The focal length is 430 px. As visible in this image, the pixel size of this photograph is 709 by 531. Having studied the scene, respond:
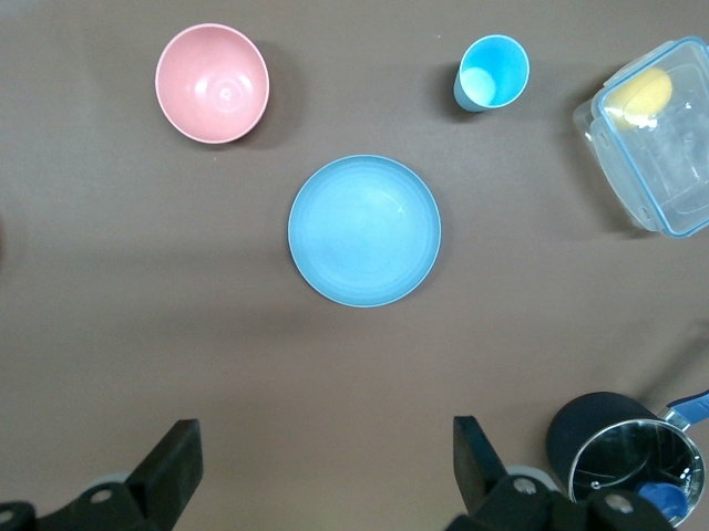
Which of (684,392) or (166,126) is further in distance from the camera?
(684,392)

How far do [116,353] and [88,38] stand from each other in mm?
428

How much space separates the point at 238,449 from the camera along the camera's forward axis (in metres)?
0.639

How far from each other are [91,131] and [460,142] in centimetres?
49.2

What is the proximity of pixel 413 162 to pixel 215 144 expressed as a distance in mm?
265

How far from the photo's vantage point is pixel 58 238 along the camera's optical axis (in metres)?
0.592

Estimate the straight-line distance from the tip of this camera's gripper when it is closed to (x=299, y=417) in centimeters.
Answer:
49.9

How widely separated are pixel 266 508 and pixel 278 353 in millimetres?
253

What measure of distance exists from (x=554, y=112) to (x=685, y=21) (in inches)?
7.35

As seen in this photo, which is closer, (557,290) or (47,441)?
(557,290)

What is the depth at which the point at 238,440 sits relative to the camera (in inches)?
25.07

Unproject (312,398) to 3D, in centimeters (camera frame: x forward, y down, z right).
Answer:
(62.5, 19.2, -6.5)

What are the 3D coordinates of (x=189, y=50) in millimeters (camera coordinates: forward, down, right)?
(516, -264, -203)

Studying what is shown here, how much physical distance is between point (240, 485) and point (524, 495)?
0.652 m

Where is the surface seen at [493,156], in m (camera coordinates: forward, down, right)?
(0.567, -0.147, 0.180)

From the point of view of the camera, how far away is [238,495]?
0.651 metres

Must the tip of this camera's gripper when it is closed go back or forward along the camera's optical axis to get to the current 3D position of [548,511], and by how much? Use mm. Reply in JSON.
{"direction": "back", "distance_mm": 67}

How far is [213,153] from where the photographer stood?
0.571 meters

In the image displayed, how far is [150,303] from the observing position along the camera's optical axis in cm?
60.6

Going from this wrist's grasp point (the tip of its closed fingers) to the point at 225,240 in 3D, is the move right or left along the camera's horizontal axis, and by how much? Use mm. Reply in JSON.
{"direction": "left", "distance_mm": 171}

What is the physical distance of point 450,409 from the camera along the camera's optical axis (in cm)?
62.5

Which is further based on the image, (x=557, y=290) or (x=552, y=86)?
(x=557, y=290)

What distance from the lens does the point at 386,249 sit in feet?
1.912

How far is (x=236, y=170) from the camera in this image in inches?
22.64

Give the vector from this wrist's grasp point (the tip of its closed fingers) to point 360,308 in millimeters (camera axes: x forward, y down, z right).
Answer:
(438, -2, 15)
